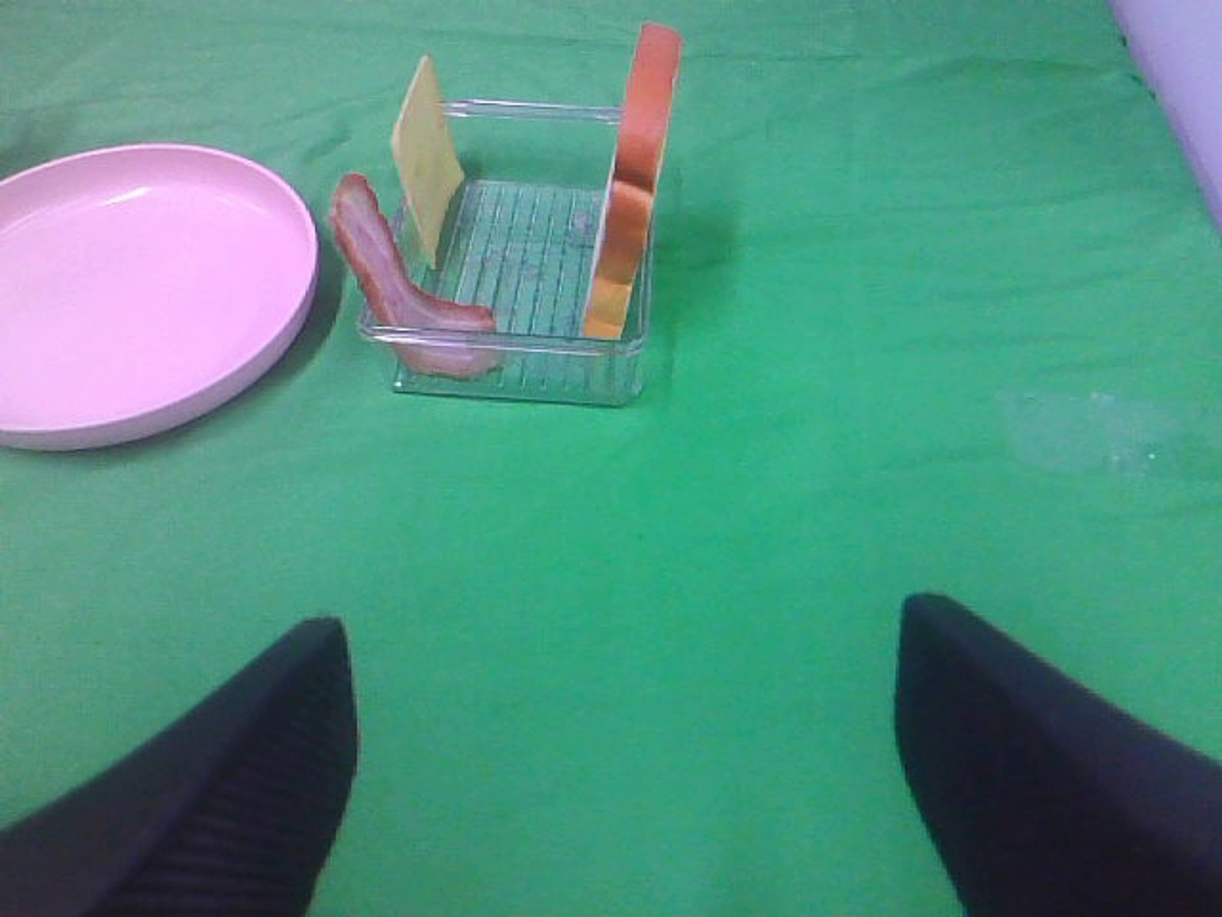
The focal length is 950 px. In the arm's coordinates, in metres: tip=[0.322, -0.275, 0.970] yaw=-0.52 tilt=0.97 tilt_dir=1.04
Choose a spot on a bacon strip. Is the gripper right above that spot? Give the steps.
Bacon strip: at (401, 304)
Spot straight below the gripper: below the image
Offset right in the image ≈ -0.088 m
Offset up in the image ≈ 0.263 m
Image right, in the arm's axes = (cos(yaw), sin(yaw)) = (cos(-0.52), sin(-0.52)) = (0.868, -0.497)
Image up, in the arm's axes = (-sin(yaw), cos(yaw)) = (0.497, 0.868)
Move = offset right * image right + offset up * image up = -0.088 * (0.868, -0.497) + 0.263 * (0.497, 0.868) = (0.054, 0.272) m
Target = tip + move = (0.322, -0.275) + (0.054, 0.272) = (0.376, -0.003) m
Length of the move = sqrt(0.054^2 + 0.272^2) = 0.277 m
Lined up (within 0.02 m)? 0.277 >= 0.02, so no
